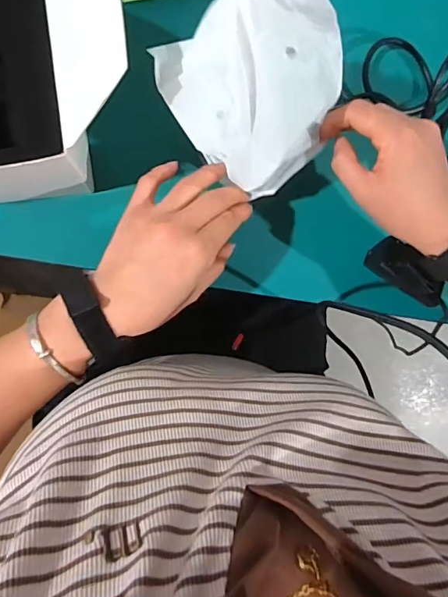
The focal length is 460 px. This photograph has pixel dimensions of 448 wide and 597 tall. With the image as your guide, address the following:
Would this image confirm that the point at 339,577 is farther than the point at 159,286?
No

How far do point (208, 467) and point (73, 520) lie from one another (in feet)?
0.24

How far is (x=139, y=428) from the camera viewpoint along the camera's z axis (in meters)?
0.27

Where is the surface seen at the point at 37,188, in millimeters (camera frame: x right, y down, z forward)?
(-152, -90, 370)

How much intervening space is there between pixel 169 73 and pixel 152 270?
0.427ft

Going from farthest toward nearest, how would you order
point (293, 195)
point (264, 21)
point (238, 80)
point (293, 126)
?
point (293, 195), point (293, 126), point (238, 80), point (264, 21)

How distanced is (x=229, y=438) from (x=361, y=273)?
0.25 meters

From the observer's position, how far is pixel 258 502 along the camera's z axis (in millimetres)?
234

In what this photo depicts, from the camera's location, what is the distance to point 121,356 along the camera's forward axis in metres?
0.54

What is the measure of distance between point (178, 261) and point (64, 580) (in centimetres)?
19.2

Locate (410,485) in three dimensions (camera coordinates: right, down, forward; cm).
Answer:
(11.4, 11.5, 28.3)

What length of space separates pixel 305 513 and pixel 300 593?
1.27 inches

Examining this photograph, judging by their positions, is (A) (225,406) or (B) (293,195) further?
(B) (293,195)

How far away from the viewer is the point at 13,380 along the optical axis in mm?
320

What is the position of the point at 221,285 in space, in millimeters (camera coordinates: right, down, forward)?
(-3, -13, 440)

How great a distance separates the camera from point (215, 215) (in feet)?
1.12

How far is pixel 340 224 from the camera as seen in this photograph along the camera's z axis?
1.480 ft

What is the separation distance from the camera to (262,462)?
0.26m

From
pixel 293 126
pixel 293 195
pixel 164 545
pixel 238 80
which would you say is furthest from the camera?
pixel 293 195

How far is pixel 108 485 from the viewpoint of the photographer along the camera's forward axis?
24.4 cm

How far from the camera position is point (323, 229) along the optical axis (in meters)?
0.45

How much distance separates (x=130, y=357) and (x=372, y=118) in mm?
365

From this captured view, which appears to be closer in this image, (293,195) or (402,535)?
(402,535)
